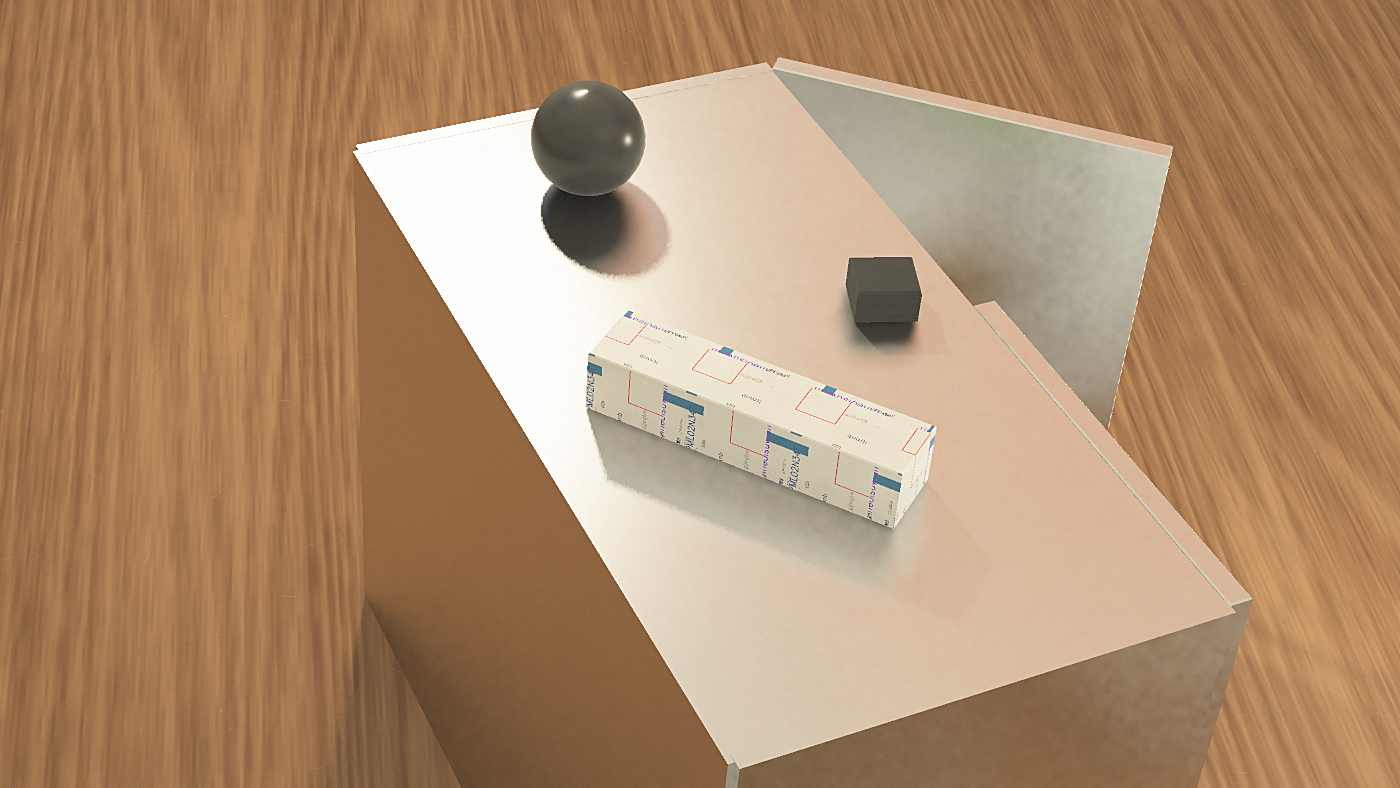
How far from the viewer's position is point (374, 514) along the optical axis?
5.388ft

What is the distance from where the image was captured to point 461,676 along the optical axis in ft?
5.033

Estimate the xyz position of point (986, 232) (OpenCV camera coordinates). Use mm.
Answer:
(184, -104, 1611)

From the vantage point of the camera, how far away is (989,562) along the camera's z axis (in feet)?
4.103

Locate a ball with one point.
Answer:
(588, 138)

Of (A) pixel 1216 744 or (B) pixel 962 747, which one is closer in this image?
(B) pixel 962 747

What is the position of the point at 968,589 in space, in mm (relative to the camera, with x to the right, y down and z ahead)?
(132, 96, 1235)

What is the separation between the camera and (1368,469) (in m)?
1.897

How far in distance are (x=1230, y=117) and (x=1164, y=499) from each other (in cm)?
103.5

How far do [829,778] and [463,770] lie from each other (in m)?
0.467

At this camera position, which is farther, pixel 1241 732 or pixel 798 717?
pixel 1241 732

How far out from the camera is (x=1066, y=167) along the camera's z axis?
1.563m

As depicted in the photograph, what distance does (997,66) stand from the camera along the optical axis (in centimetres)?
229.4

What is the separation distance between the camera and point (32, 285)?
6.419ft

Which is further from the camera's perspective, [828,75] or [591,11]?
[591,11]

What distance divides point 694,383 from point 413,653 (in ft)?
1.419

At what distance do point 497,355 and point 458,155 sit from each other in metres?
0.188

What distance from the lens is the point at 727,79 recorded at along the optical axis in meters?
1.568
